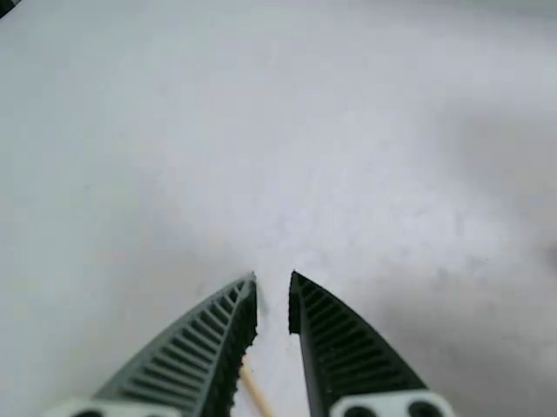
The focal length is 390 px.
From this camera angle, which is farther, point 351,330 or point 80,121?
point 80,121

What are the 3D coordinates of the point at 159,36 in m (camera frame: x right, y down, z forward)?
(-0.107, -0.156, 0.355)

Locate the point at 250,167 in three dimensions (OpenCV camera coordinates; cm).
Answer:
(-1.9, -2.9, 26.9)

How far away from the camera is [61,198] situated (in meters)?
0.27

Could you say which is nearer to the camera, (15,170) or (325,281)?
(325,281)

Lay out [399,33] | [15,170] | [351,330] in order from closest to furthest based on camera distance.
[351,330]
[15,170]
[399,33]

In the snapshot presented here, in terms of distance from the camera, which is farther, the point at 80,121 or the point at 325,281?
the point at 80,121

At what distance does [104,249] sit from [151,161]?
2.78 inches

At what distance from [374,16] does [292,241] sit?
9.03 inches

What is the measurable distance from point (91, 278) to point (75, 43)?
242mm

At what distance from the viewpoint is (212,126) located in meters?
0.29

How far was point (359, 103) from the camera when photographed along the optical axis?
0.956 feet

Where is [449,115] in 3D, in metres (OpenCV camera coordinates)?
(0.121, -0.067, 0.278)

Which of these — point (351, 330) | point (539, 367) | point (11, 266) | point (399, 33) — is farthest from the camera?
point (399, 33)

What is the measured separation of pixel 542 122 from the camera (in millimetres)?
268

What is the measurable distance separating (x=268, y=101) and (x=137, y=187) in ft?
0.38

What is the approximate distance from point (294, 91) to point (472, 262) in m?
0.17

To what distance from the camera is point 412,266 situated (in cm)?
22.2

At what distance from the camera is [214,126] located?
29.1 cm

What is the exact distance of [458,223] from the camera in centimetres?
23.4

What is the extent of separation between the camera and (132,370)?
8.4 cm

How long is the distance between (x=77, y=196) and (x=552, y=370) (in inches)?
11.51

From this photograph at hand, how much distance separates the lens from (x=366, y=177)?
0.841 ft
